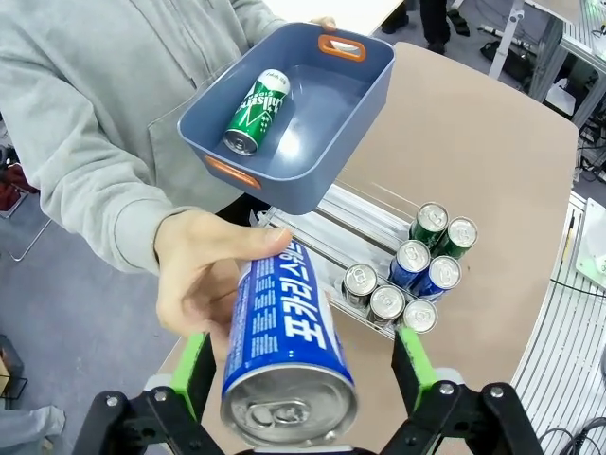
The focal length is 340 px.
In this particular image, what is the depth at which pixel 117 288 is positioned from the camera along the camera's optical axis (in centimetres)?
162.8

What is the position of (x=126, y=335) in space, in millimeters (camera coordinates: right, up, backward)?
(-909, -537, -1522)

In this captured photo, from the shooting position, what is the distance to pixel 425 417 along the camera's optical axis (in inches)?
3.36

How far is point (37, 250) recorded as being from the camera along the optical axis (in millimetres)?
1782

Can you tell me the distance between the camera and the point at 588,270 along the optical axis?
0.684m

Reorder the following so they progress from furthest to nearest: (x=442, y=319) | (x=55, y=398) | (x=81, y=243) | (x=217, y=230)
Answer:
(x=81, y=243)
(x=55, y=398)
(x=442, y=319)
(x=217, y=230)

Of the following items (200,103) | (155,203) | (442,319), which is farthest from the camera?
(442,319)

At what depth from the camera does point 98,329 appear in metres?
1.540

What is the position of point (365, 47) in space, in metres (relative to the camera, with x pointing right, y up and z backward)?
(0.091, 0.268, -0.448)

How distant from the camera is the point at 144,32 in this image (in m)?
0.376

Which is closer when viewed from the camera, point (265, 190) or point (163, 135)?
point (265, 190)

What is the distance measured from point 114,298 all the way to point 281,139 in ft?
5.179

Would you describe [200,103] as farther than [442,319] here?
No

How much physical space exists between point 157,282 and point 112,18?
1.486 m

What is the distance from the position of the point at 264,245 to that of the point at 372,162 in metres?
0.565

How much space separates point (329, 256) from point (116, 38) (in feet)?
1.707

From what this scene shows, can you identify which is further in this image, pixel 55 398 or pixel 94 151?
pixel 55 398

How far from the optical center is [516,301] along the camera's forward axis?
578mm

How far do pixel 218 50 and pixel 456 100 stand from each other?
0.609 meters

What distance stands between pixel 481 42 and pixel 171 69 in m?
2.633

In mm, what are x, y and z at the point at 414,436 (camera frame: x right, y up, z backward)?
(30, -57, -78)

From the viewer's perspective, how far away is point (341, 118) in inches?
18.84

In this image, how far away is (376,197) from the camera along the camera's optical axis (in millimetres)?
692
